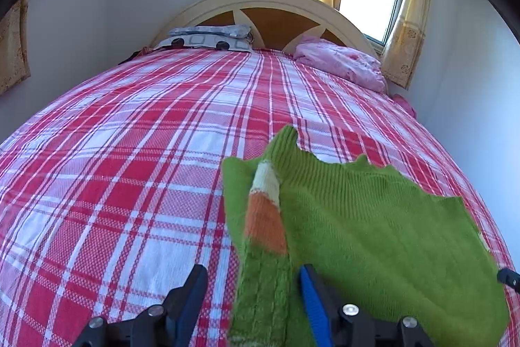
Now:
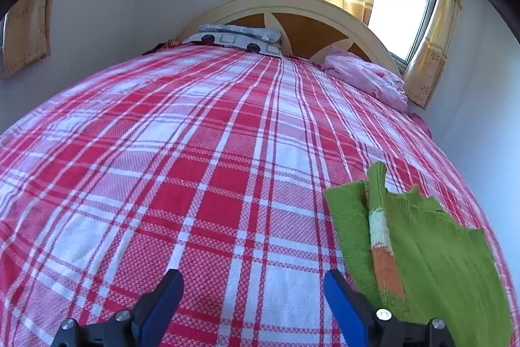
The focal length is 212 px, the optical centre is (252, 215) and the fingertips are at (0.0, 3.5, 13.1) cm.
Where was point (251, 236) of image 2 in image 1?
[141, 215]
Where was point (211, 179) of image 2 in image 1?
[124, 172]
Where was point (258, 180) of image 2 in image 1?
[164, 167]
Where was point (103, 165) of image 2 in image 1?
[55, 173]
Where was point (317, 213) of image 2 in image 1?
[214, 190]
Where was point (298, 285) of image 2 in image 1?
[172, 256]
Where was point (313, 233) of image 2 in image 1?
[203, 208]
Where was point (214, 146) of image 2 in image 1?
[136, 144]
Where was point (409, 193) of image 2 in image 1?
[353, 163]
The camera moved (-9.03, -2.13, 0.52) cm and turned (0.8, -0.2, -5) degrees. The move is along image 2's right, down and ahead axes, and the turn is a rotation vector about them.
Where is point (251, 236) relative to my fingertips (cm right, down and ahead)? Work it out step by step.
In image 1: (141, 215)
Lens distortion: too large to triangulate
Depth by eye ~ 15.4 cm
Right of the camera = (x - centre x) * depth / focal length = (251 - 252) * 15.4 / 212 = -0.1 cm
Down from the camera = (y - centre y) * depth / focal length = (236 - 215) * 15.4 / 212 = 1.5 cm
From the fingertips = (right, down, depth) - fingertips = (-0.1, 1.5, 15.4) - (0.0, 3.5, 13.1) = (-0.1, -2.0, 2.3) cm
Would the fingertips close on that exact spot? no
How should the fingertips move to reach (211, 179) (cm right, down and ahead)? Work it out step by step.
In image 1: (124, 172)
Lens distortion: too large to triangulate
Depth by eye ~ 18.2 cm
Right of the camera = (x - centre x) * depth / focal length = (211 - 252) * 18.2 / 212 = -3.5 cm
Down from the camera = (y - centre y) * depth / focal length = (179 - 215) * 18.2 / 212 = -3.1 cm
From the fingertips = (right, down, depth) - fingertips = (-3.5, -3.1, 18.2) - (0.0, 3.5, 13.1) = (-3.5, -6.6, 5.1) cm
Would the fingertips close on that exact spot? no
